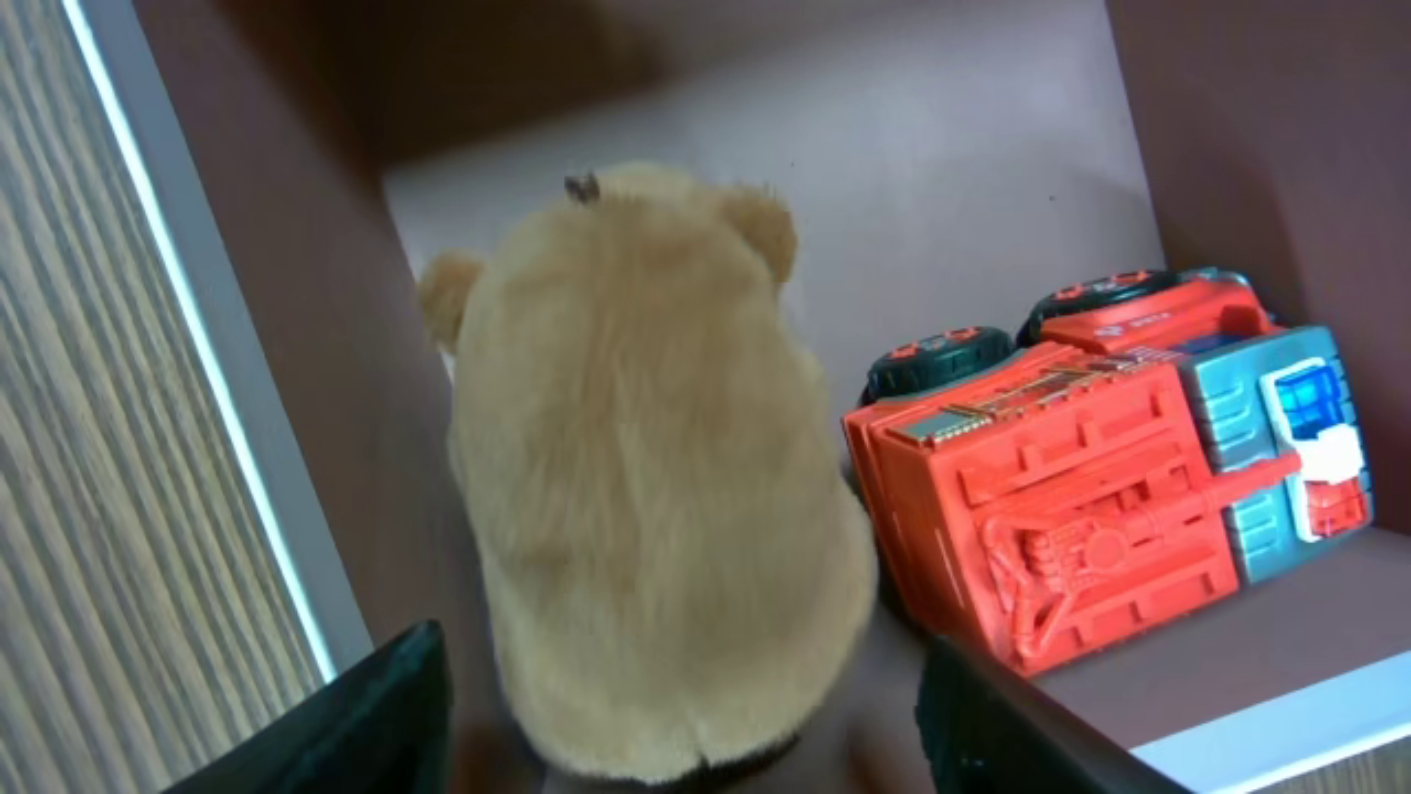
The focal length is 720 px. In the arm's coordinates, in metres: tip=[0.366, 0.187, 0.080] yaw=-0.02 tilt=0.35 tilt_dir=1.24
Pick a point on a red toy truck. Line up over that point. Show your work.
Red toy truck: pixel (1085, 503)
Where the gripper would land: (690, 627)
Error right in the image ≈ 0.068 m
Error up in the image ≈ 0.014 m
Image right, in the arm's axes = (cos(yaw), sin(yaw)) = (cos(-0.02), sin(-0.02)) = (1.000, -0.020)
Image up, in the arm's axes = (-sin(yaw), cos(yaw)) = (0.020, 1.000)
Move = error right · image right + error up · image up = 0.068 · (1.000, -0.020) + 0.014 · (0.020, 1.000) = (0.068, 0.013) m
Goal = tip + move = (0.366, 0.187) + (0.068, 0.013) = (0.434, 0.200) m
Distance to move = √(0.068² + 0.013²) = 0.069 m
Lined up before the move (within 0.02 m)? 0.069 ≥ 0.02, so no
